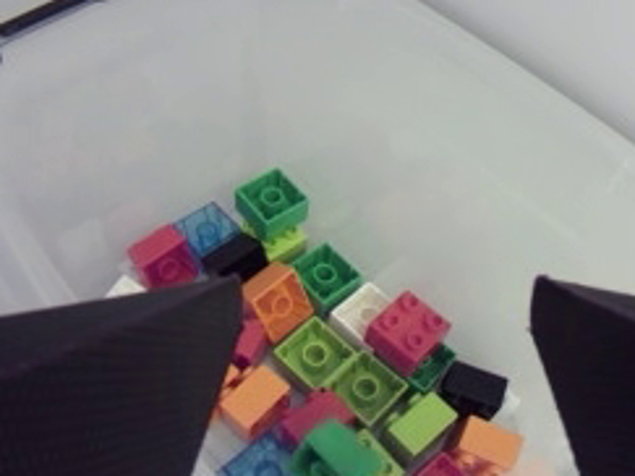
How far would I have to move to get from the container at pixel [82, 90] to the surface at [145, 472] in a straight line? A rough figure will do. Reply in plain English. About 22 cm apart.
Check the photo: how much farther is the container at pixel [82, 90] than the surface at [179, 417]? A rough figure will do. Reply in plain English. by 16 cm
Does the surface at [424, 145] appear deeper in the image than the surface at [90, 317]? Reply YES or NO. YES
is the surface at [145, 472] further away than 17 cm from cam
Reply YES or NO. NO
